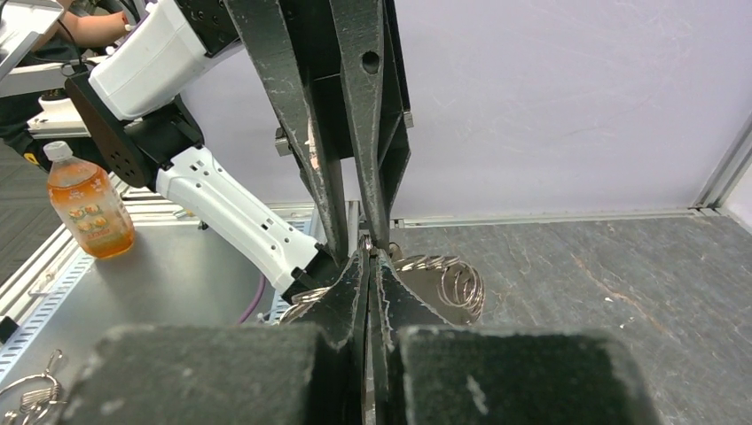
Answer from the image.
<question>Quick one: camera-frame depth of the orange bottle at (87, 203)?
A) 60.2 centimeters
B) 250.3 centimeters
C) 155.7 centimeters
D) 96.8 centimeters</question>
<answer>A</answer>
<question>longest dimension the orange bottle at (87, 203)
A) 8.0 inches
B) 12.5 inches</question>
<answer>A</answer>
